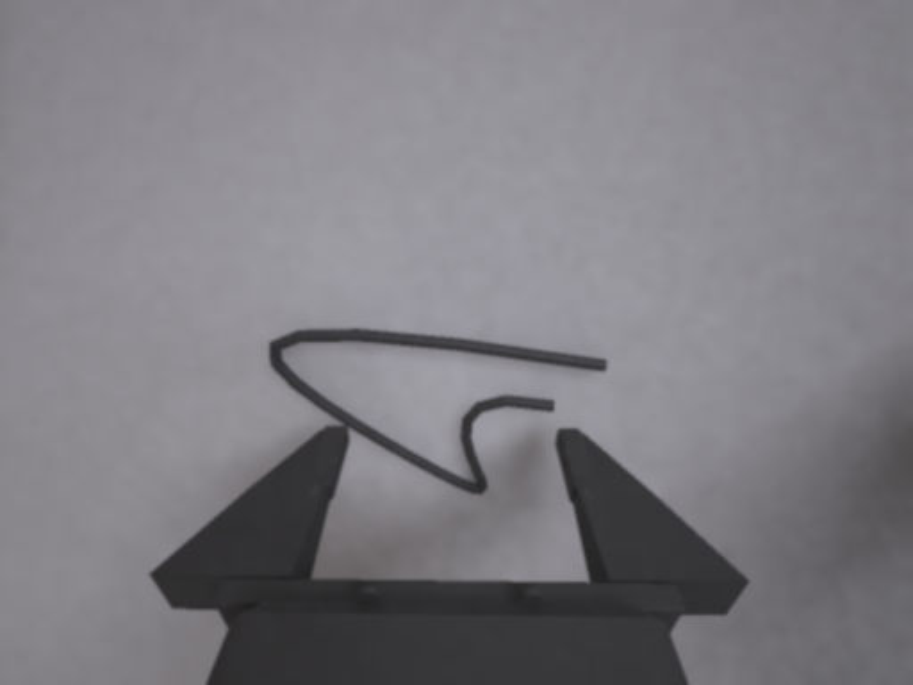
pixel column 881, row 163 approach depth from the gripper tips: 15mm
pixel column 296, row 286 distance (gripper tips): 69mm
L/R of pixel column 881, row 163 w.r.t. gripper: Right
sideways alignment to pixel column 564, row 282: 34mm to the right
